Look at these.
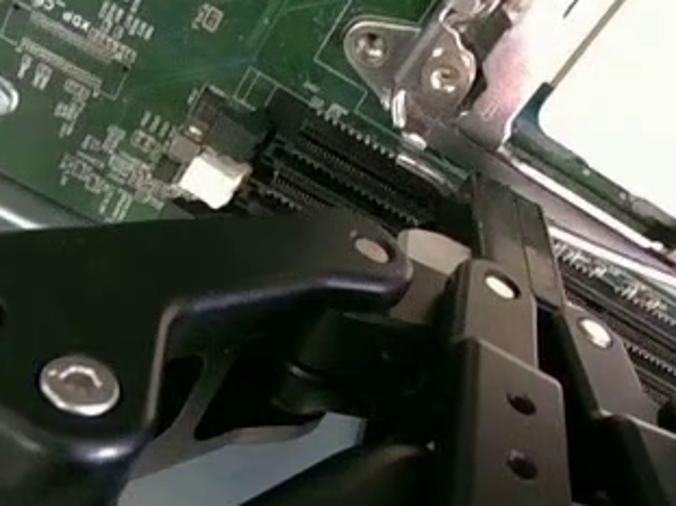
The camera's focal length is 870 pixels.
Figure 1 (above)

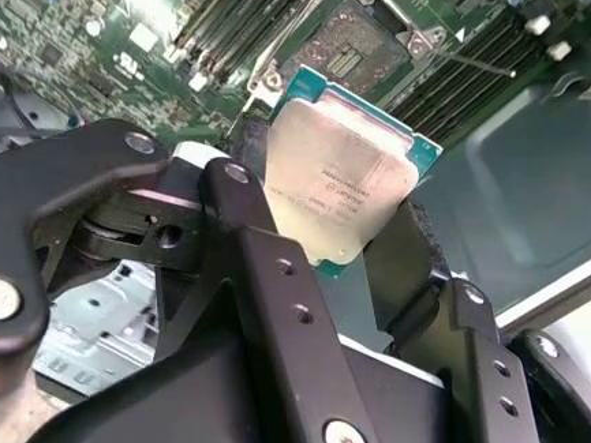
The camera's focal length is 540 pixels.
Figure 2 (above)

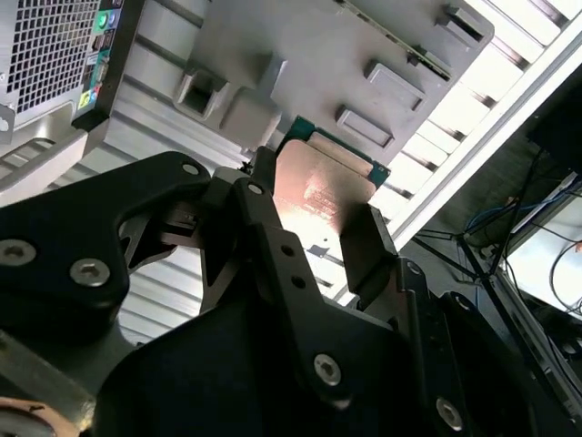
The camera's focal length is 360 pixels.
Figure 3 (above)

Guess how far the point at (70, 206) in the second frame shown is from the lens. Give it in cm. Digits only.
8.2
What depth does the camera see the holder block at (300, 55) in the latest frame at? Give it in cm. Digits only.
31.7
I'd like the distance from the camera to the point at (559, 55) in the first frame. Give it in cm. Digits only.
13.8
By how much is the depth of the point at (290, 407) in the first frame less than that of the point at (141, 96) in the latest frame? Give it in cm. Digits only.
24.1
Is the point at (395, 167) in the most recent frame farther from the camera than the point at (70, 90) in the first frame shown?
yes
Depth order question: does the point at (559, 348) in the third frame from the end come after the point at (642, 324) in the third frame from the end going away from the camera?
no
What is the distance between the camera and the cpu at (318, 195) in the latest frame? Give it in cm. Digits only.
14.7
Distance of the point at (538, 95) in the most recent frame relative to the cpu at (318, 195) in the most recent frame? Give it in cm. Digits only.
30.8
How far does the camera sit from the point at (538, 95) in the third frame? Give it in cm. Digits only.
33.3
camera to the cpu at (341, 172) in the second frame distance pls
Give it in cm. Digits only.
14.5
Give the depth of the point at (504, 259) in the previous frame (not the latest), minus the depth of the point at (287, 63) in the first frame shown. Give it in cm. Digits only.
10.7
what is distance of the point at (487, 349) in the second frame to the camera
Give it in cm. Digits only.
9.8
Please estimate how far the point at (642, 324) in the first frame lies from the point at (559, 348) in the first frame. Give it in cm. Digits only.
6.4
